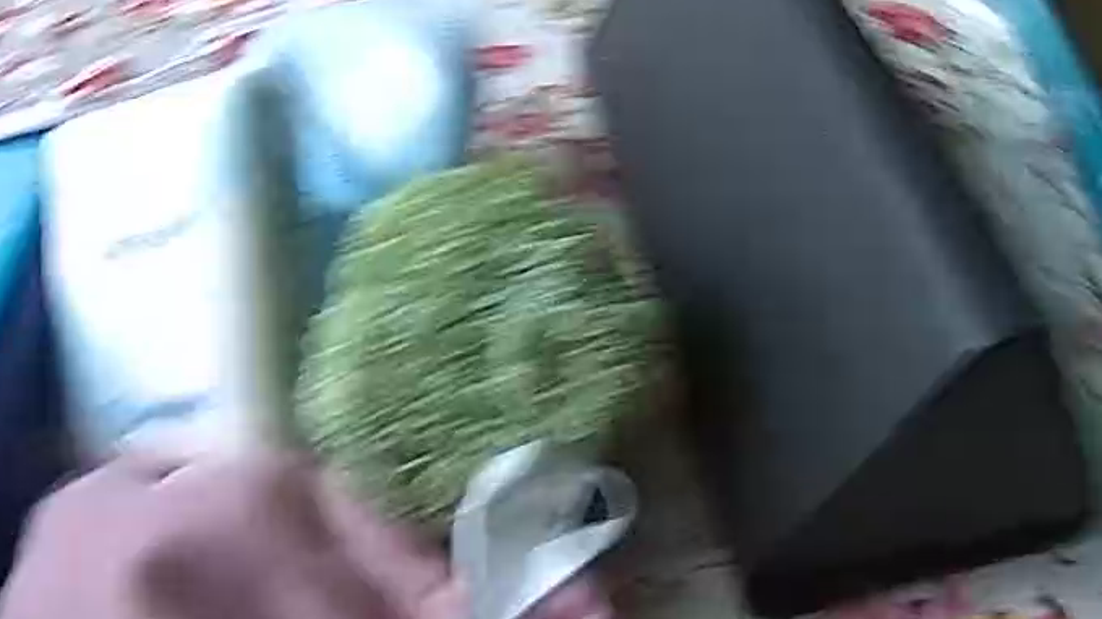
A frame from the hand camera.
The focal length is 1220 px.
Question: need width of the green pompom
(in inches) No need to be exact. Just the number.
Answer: 2

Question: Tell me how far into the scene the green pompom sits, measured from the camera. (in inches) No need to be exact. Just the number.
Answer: 7

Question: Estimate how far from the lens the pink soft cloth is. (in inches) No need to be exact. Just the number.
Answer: 7

